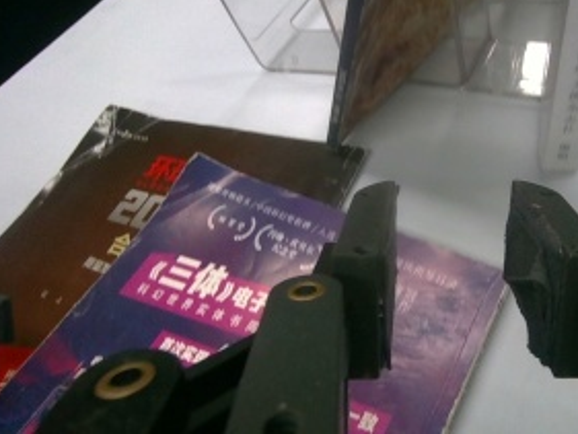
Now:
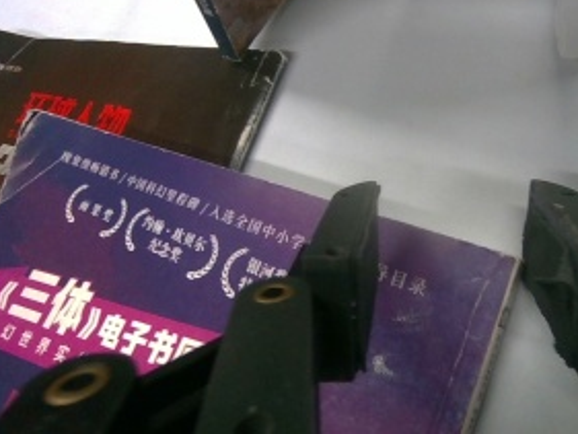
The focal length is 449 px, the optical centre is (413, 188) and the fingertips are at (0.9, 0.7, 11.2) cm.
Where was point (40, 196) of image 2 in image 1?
[189, 210]
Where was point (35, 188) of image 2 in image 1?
[186, 204]
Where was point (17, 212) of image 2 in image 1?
[170, 218]
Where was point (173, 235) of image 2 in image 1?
[291, 243]
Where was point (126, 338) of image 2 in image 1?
[253, 302]
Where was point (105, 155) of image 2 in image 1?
[241, 188]
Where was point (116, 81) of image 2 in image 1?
[233, 154]
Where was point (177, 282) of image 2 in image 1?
[293, 271]
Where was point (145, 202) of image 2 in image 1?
[270, 221]
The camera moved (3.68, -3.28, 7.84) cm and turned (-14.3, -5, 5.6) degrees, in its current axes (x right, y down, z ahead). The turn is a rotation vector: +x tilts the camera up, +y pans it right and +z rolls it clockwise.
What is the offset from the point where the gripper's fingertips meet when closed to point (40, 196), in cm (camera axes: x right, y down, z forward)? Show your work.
Same point in image 1: (189, 210)
Lens distortion: small
Corrected for the turn = (189, 210) rotated by (14.3, 5, -5.6) degrees = (231, 118)
Disparity in x = 231 − 40 = 191 px
Pixels from centre = 231 − 413 = -182 px
Depth = (focal length × move right − pixels from centre × move ahead) ÷ disparity = (449 × 3.68 − (-182) × 7.84) ÷ 191 = (1652.32 − (-1426.88)) ÷ 191 = 3079.2 ÷ 191 = 16.1 cm
Right of the camera = (x − centre x) × depth ÷ focal length = (40 − 413) × 16.1 ÷ 449 = -13.4 cm
Down from the camera = (y − centre y) × depth ÷ focal length = (196 − 188) × 16.1 ÷ 449 = 0.3 cm
From the fingertips = (right, down, depth) − fingertips = (-13.4, 0.3, 16.1) − (0.9, 0.7, 11.2) = (-14.3, -0.4, 4.9) cm
Would the fingertips close on that exact spot? no
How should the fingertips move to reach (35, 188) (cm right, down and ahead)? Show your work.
Same point in image 1: (186, 204)
Lens distortion: small
Corrected for the turn = (186, 204) rotated by (14.3, 5, -5.6) degrees = (227, 112)
Disparity in x = 227 − 35 = 192 px
Pixels from centre = 227 − 413 = -186 px
Depth = (focal length × move right − pixels from centre × move ahead) ÷ disparity = (449 × 3.68 − (-186) × 7.84) ÷ 192 = (1652.32 − (-1458.24)) ÷ 192 = 3110.56 ÷ 192 = 16.2 cm
Right of the camera ≈ -13.8 cm
Down from the camera ≈ 0.0 cm
From the fingertips = (right, down, depth) − fingertips = (-13.8, 0.0, 16.2) − (0.9, 0.7, 11.2) = (-14.7, -0.7, 5.0) cm
Would the fingertips close on that exact spot? no
